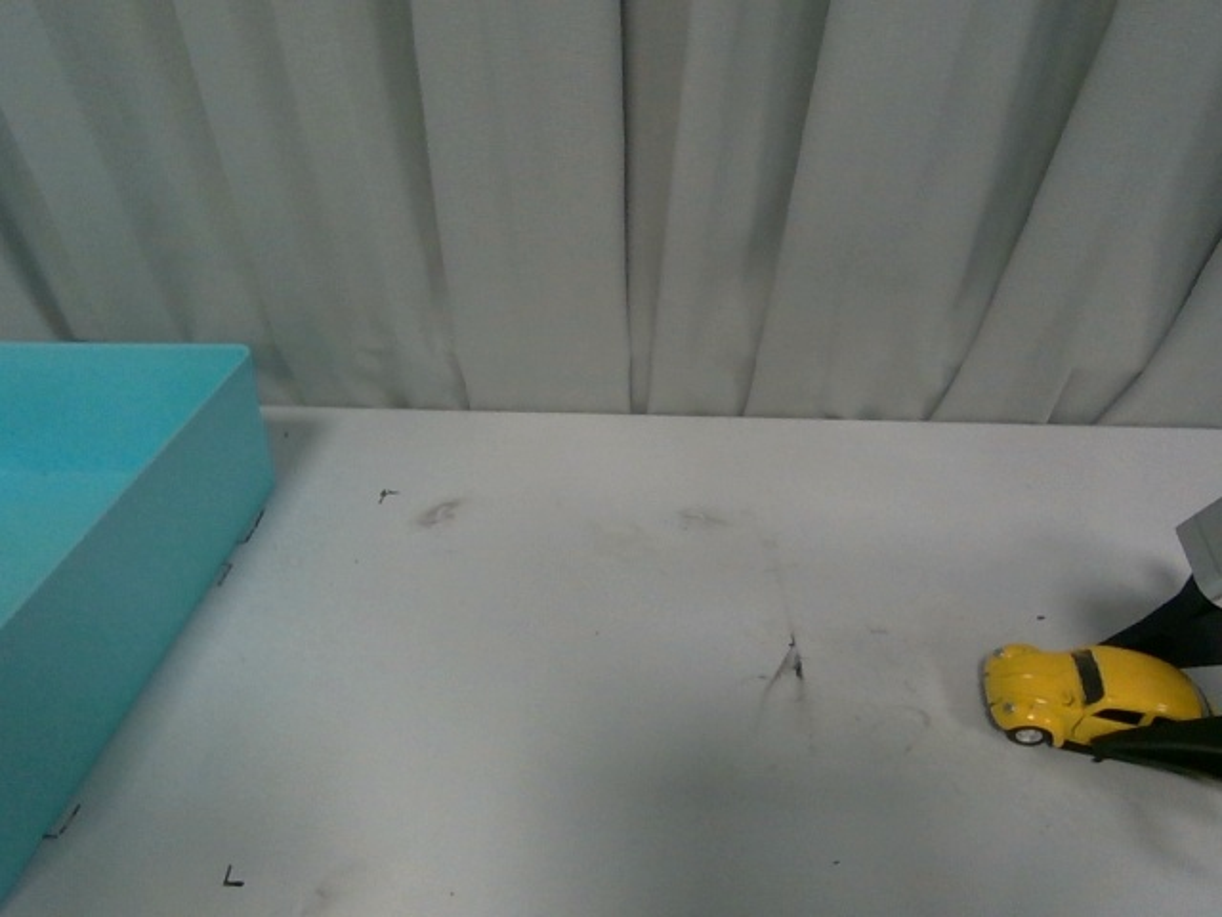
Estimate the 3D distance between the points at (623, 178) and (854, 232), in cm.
14.9
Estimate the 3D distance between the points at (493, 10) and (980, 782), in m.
0.458
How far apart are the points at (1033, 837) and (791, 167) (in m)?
0.376
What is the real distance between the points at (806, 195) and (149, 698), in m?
0.459
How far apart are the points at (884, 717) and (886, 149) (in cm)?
31.8
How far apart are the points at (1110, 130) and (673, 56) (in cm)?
25.0
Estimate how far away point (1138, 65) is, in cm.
39.9
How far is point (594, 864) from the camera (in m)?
0.342
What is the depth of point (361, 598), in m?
0.447
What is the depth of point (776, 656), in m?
0.411
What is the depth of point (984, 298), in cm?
51.1
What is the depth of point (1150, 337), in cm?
53.5
